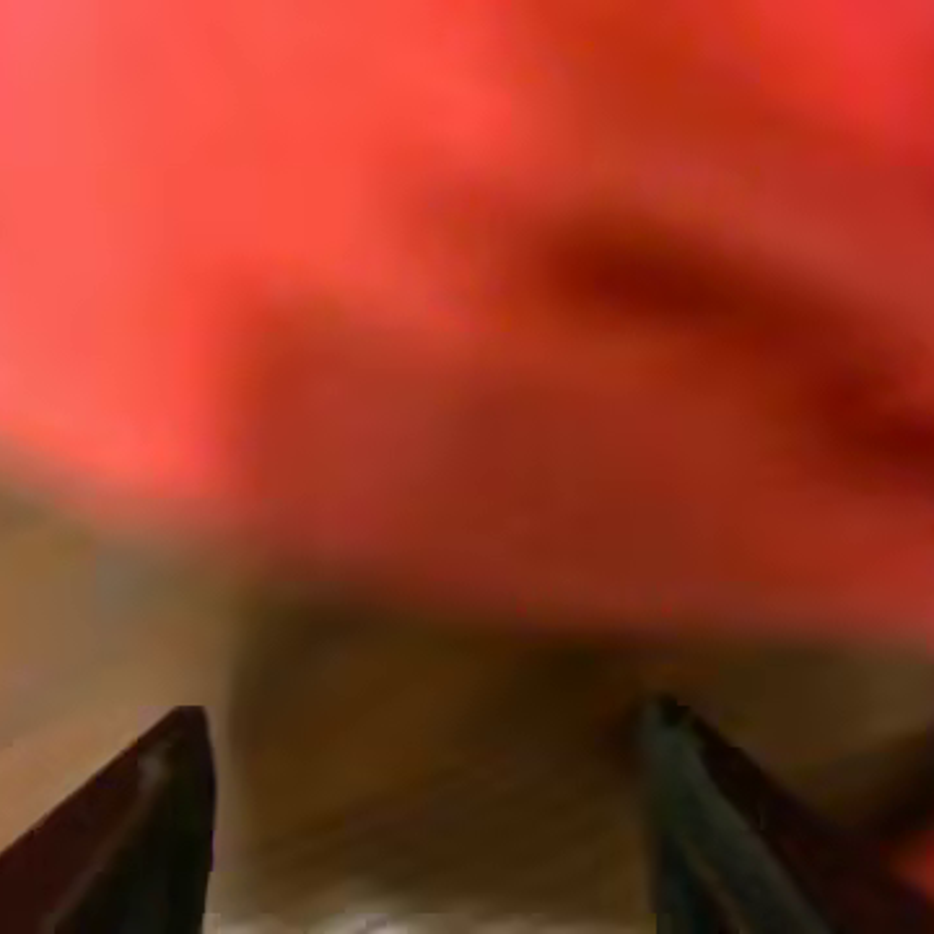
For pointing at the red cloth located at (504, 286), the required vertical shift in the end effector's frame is up.
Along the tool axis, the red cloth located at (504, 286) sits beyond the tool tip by 3.1 centimeters.
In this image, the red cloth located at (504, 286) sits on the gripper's right.
